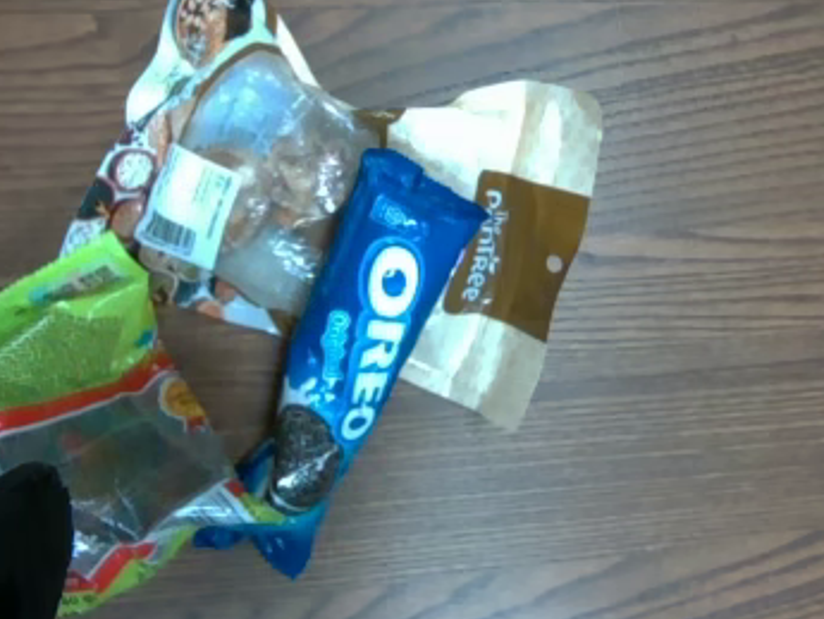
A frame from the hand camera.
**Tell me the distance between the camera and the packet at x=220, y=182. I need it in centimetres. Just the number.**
33.2

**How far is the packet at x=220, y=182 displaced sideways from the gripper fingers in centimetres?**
left by 10.5

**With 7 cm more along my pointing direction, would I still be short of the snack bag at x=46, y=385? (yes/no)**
yes

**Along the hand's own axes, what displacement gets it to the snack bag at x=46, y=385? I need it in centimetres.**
left by 16.9, down by 11.8, forward by 18.1

